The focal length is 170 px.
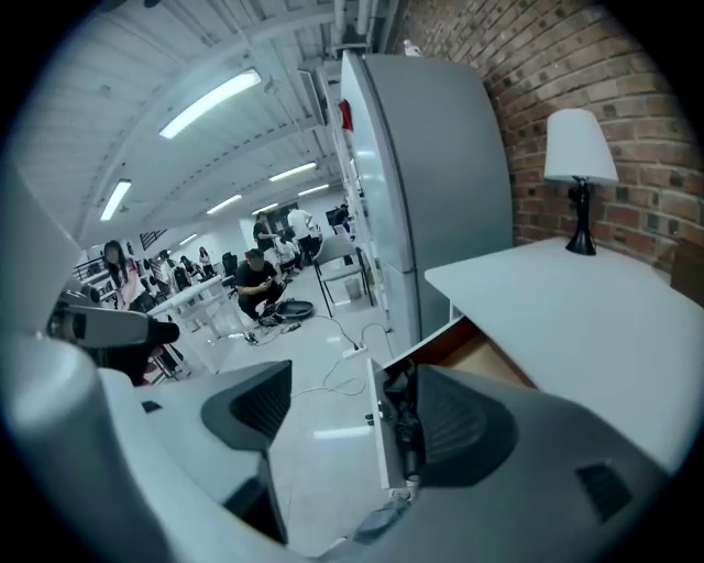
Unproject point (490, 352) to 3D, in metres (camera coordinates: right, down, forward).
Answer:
(0.350, 0.181, 0.338)

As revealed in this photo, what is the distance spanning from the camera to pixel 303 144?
2845 millimetres

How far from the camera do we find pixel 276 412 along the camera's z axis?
0.07 m

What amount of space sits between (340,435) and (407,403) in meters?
0.65

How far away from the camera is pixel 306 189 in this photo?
3735 mm

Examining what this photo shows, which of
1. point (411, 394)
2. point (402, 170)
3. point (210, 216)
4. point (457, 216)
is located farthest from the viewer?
point (210, 216)

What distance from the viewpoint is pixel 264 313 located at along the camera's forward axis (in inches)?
76.69

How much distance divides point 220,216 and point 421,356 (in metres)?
5.20

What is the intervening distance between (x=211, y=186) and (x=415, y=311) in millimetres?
4588

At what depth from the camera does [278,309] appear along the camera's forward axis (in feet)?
6.29

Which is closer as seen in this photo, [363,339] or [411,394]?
[411,394]

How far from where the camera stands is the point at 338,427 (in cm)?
69.8

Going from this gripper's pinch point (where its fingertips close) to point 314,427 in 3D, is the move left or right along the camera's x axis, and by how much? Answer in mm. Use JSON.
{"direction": "left", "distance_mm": 210}

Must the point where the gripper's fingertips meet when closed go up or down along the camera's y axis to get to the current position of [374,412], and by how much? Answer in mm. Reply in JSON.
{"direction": "down", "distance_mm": 211}

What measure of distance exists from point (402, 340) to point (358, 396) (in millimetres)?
416

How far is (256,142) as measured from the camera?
2153mm

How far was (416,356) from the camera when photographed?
1.347 feet

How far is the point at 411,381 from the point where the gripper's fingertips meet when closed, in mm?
280

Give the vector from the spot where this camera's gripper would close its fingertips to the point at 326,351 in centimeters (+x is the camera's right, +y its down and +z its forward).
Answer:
(-22.0, 50.8, 117.6)

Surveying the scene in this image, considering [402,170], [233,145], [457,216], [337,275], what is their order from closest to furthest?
1. [402,170]
2. [457,216]
3. [337,275]
4. [233,145]

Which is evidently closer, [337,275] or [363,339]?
[363,339]

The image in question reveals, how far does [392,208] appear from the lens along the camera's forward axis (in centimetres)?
48.6

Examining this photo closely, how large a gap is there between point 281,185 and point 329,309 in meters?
3.64

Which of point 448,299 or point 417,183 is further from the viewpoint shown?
point 448,299

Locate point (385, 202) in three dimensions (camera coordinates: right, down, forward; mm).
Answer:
(107, -272, 529)

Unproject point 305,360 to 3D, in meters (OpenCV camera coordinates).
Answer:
(-0.392, 0.624, 1.233)

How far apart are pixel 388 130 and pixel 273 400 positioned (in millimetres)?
632
